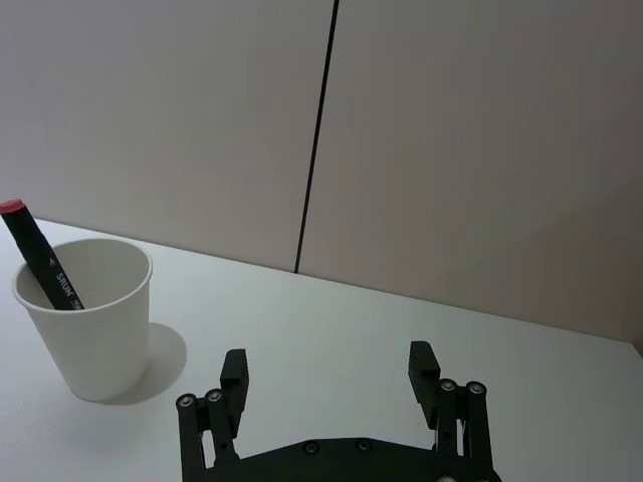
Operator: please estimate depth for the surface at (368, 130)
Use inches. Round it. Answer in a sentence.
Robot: Measured from the camera, the surface at (368, 130) is 15 in away.
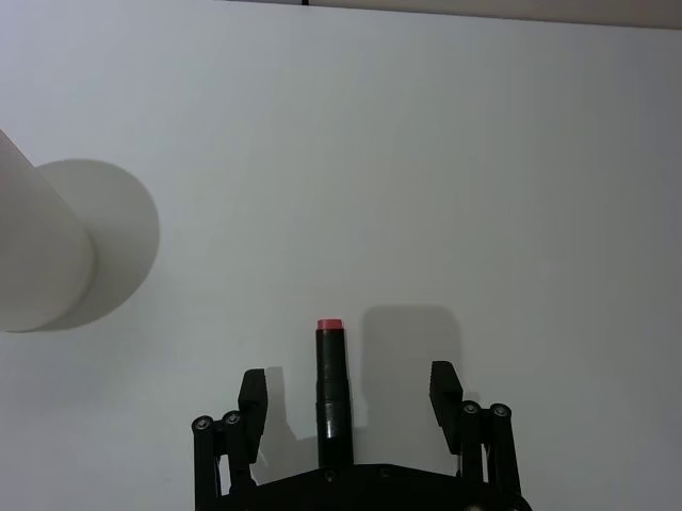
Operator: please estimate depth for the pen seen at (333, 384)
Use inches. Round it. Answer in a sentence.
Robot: Measured from the camera, the pen seen at (333, 384) is 8 in away.
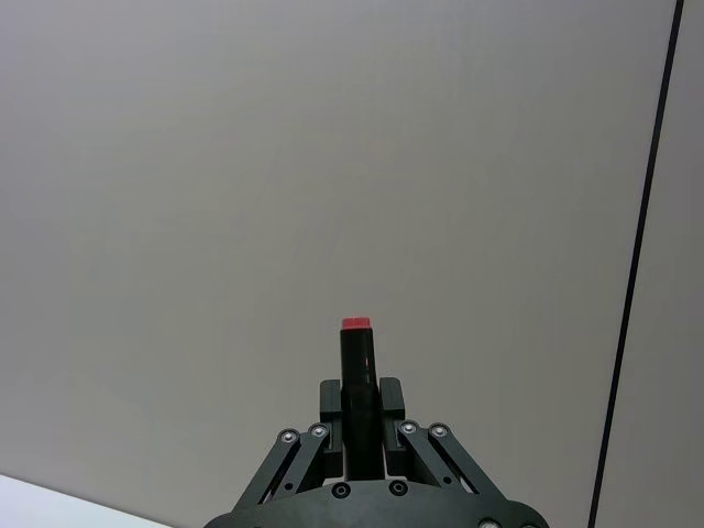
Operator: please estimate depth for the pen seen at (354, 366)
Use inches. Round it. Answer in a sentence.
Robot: Measured from the camera, the pen seen at (354, 366) is 6 in away.
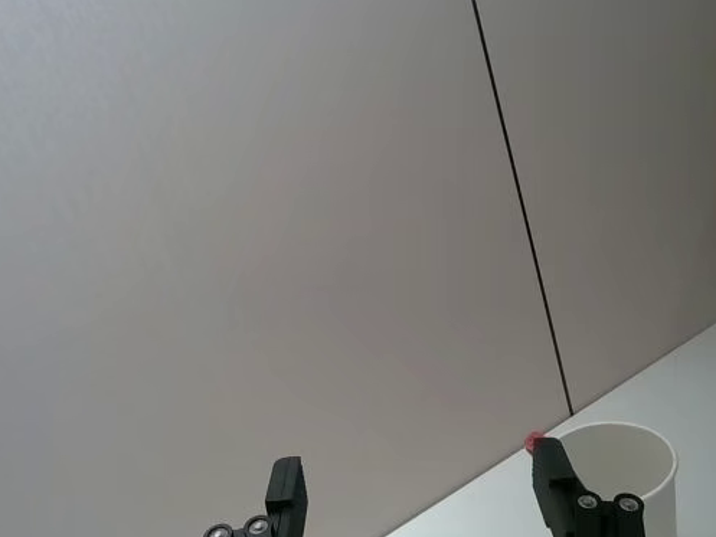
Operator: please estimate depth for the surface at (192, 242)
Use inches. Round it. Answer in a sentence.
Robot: Measured from the camera, the surface at (192, 242) is 17 in away.
